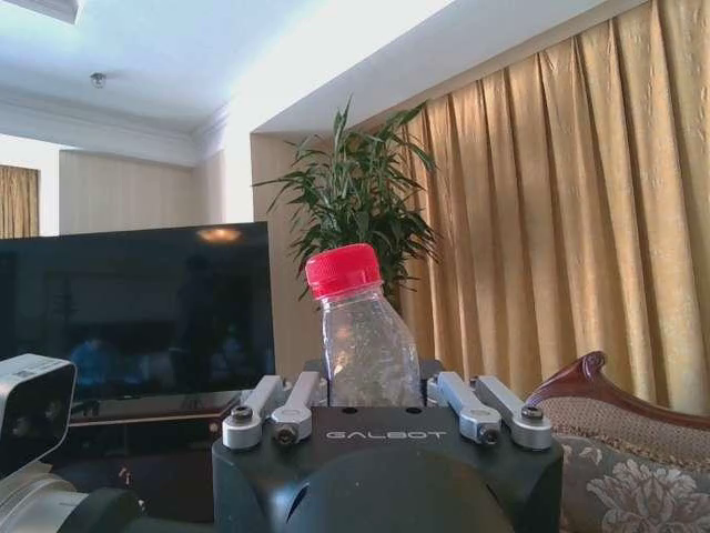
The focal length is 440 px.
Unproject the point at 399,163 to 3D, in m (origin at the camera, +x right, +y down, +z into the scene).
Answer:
(0.318, -0.671, 2.750)

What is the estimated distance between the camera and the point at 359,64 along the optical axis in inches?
82.38

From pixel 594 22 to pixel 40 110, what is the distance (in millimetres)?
3141

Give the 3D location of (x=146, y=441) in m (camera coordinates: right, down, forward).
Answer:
(-1.028, 0.871, 2.185)

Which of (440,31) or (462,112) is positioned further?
(462,112)

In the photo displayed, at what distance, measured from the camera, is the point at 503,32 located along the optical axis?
193.7 cm

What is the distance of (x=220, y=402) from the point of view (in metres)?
2.468

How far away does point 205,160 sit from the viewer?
10.496 feet

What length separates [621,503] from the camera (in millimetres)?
1195

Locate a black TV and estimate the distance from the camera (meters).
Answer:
(134, 312), 2.357 meters

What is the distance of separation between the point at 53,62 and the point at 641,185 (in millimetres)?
2945

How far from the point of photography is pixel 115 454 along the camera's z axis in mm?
2128

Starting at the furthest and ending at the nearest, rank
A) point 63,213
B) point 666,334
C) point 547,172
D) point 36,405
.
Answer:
1. point 63,213
2. point 547,172
3. point 666,334
4. point 36,405

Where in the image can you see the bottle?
(357, 322)

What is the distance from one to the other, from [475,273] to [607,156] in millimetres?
881

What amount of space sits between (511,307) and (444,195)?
0.783 metres

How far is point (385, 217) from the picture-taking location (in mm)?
2098

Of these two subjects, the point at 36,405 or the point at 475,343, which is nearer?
the point at 36,405

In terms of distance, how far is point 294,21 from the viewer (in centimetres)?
208.6
